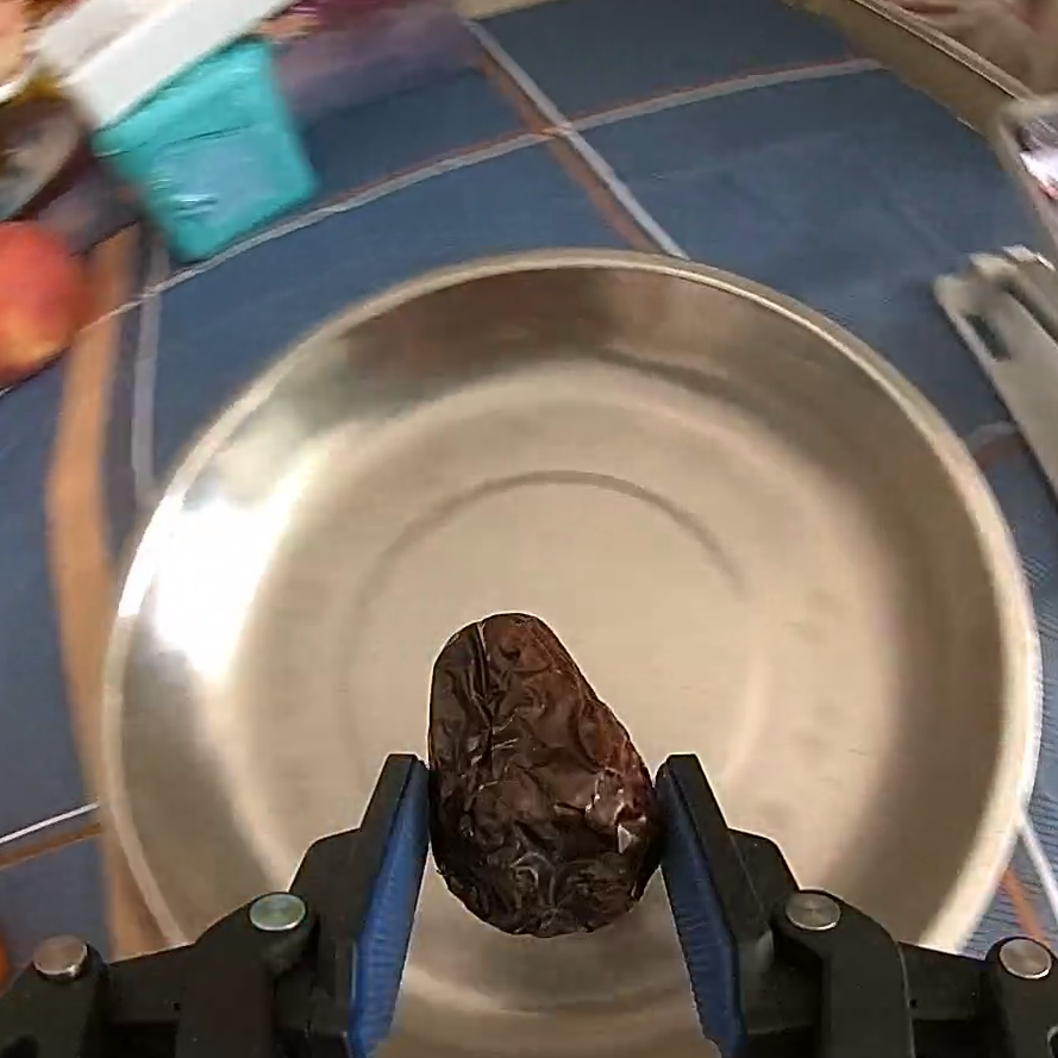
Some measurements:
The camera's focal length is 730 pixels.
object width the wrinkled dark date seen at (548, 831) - 3 cm
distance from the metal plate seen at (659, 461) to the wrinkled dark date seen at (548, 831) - 13 cm
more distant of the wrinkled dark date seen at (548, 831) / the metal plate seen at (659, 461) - the metal plate
